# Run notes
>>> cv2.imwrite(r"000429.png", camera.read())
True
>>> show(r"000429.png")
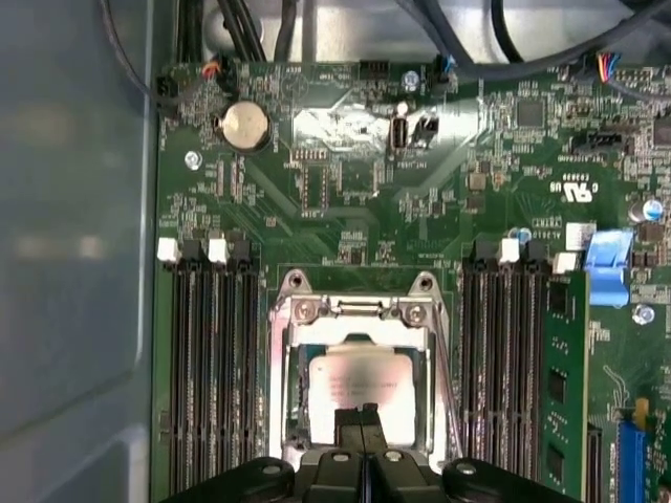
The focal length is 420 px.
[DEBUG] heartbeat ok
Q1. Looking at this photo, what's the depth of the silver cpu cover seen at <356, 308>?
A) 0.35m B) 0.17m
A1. B)

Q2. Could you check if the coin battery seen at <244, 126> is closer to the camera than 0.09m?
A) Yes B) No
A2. B)

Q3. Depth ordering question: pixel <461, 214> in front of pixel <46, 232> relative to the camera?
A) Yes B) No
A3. B)

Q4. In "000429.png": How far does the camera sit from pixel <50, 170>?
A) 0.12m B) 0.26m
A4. A)

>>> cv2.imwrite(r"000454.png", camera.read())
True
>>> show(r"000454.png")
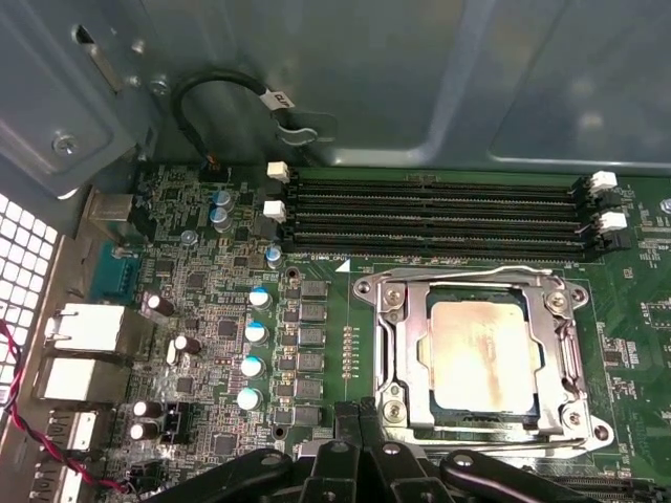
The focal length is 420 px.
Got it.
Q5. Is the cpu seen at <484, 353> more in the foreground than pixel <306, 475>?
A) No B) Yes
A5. A)

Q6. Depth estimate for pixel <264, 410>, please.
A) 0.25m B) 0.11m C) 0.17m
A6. C)

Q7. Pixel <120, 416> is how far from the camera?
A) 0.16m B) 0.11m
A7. A)

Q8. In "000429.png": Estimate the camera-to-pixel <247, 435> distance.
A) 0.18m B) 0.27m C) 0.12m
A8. A)

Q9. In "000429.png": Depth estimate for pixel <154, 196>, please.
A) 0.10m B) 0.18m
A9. B)

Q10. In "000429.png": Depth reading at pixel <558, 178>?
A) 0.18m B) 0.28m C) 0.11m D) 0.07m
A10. A)

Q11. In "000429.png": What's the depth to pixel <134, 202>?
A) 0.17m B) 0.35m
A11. A)

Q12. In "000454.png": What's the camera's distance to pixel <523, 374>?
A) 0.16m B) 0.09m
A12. A)

